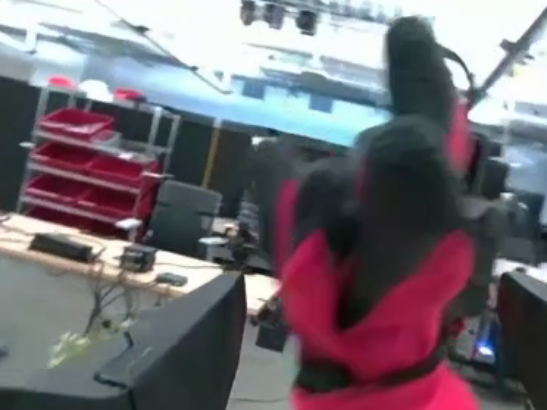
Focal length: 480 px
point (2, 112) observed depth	17.5 feet
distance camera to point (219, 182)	17.1 feet
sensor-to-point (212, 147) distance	17.2 feet
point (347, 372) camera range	0.6 feet
